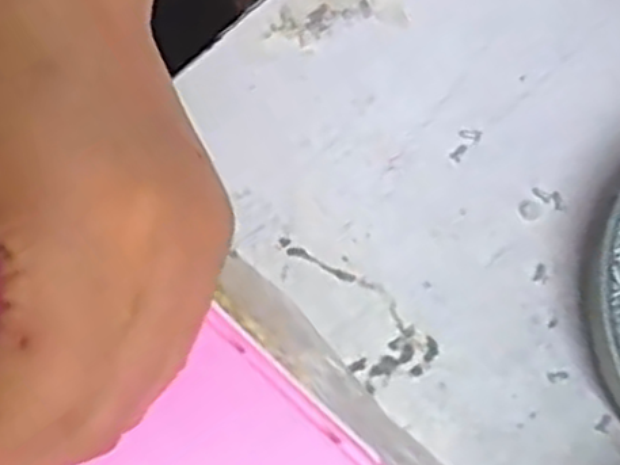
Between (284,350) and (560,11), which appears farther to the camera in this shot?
(560,11)

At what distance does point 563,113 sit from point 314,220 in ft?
0.314

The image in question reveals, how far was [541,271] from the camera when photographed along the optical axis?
1.103 ft

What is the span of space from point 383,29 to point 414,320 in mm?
102

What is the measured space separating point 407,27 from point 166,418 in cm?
16.9

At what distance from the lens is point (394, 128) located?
339mm

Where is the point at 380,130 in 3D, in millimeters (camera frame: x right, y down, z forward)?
(23, -35, 338)

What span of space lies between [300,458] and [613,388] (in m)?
0.126

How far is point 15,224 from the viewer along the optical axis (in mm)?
170

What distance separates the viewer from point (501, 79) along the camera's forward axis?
0.348 meters

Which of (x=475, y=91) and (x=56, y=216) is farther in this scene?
(x=475, y=91)

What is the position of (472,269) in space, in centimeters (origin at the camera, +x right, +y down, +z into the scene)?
(5.3, 1.2, 33.4)

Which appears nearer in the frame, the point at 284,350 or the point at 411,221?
the point at 284,350

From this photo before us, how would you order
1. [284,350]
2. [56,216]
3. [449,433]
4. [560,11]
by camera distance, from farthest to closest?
[560,11] → [449,433] → [284,350] → [56,216]

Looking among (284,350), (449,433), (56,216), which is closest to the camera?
(56,216)

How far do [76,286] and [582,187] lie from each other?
0.219 metres

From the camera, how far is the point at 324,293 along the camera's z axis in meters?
0.325

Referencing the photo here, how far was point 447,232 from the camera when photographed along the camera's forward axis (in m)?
0.335

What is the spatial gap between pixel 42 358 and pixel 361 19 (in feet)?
0.681

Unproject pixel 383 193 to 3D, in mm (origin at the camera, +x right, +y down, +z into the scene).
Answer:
(24, -13, 334)

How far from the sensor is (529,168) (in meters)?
0.342

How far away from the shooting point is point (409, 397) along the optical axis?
0.323m

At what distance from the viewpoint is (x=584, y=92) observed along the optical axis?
351 millimetres
